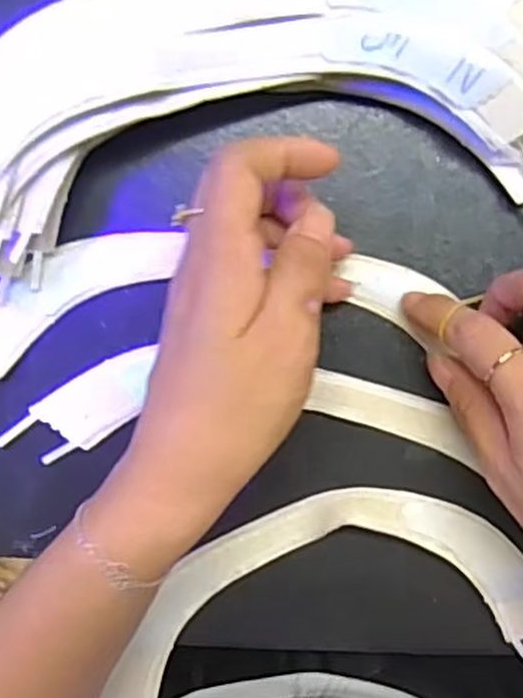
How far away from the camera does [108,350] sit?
335mm

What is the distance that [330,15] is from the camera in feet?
0.977

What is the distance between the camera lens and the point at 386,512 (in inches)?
12.43

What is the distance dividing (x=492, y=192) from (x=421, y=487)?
5.28 inches

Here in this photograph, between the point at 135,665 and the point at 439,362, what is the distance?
19.6 centimetres

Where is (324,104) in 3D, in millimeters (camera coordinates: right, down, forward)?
(28, -104, 324)

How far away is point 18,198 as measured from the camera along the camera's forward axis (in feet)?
0.998

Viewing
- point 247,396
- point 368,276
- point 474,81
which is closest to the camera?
point 247,396

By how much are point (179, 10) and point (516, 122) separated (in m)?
0.139

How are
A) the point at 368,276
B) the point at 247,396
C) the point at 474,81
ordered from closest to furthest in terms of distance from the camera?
the point at 247,396
the point at 474,81
the point at 368,276

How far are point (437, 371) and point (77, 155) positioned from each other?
17.2cm

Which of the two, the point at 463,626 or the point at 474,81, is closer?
the point at 474,81

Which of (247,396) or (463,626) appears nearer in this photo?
(247,396)

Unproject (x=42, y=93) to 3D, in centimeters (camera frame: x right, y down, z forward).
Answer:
(-8.4, -9.7, 29.9)

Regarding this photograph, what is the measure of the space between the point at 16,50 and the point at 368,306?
17.3 centimetres

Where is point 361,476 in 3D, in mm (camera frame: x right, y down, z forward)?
(46, 58, 330)

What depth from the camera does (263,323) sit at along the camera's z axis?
0.794 feet

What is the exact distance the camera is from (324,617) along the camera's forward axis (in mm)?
336

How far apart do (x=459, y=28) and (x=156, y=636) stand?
0.945 feet

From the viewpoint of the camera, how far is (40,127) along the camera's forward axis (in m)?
0.296

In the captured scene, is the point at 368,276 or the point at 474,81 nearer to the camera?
the point at 474,81

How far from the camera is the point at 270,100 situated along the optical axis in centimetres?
32.6

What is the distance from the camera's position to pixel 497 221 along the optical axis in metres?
0.321
